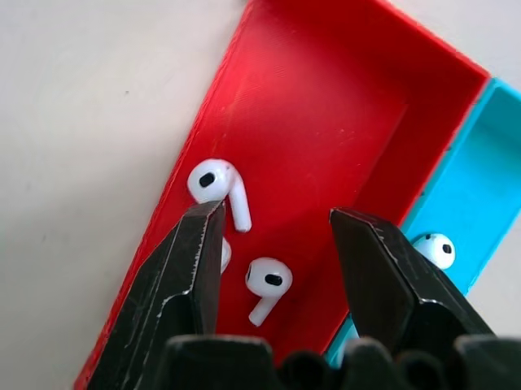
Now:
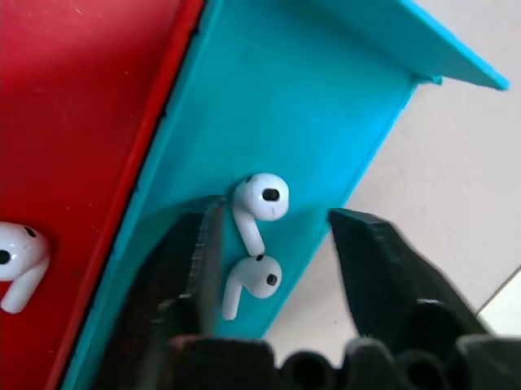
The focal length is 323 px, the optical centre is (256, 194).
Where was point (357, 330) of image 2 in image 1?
on the gripper
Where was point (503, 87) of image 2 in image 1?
out of view
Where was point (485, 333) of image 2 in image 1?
on the gripper
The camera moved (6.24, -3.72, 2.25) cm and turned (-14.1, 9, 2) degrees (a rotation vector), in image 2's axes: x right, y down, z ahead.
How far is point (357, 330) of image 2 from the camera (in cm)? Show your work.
Same point in image 1: it moves with the camera, so can't triangulate
Depth ≈ 8.4 cm
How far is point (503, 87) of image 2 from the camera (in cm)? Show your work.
Same point in image 1: out of view, so can't triangulate
Depth ≈ 9.0 cm
